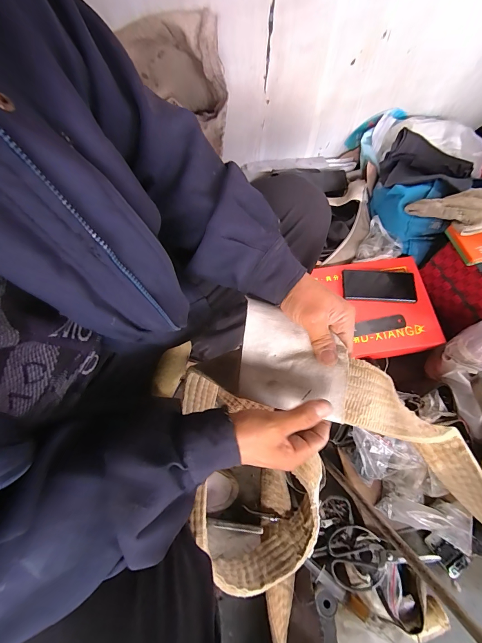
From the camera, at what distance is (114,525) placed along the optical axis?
0.258 m

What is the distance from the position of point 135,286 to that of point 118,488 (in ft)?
0.576

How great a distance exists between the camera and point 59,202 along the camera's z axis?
19.2 centimetres

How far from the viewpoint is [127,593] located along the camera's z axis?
27.8cm

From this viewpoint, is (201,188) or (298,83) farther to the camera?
(298,83)

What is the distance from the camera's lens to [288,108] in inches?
25.65

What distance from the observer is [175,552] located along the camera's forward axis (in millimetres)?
310

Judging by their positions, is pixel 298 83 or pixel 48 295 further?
pixel 298 83

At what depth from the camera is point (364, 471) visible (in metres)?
0.575

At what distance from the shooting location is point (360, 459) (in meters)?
0.583

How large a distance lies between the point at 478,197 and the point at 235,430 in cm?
60.9

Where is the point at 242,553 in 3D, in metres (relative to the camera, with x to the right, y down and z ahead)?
(0.003, 0.448, 0.602)

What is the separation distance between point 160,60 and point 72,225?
480 mm

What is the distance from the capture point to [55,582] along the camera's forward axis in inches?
9.65

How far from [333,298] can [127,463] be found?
0.264 meters

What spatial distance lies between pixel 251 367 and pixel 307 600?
477 mm

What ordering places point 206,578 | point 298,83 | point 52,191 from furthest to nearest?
point 298,83 > point 206,578 > point 52,191

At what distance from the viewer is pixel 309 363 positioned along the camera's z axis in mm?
349

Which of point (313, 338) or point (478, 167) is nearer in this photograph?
point (313, 338)

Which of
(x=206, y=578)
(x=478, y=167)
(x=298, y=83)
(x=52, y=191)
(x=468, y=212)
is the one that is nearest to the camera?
(x=52, y=191)

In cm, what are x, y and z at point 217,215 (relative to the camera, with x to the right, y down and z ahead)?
(-2.4, -10.8, 31.8)

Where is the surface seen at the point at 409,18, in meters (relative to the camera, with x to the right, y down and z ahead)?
(0.285, -0.514, 0.529)

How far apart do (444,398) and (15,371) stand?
27.52 inches
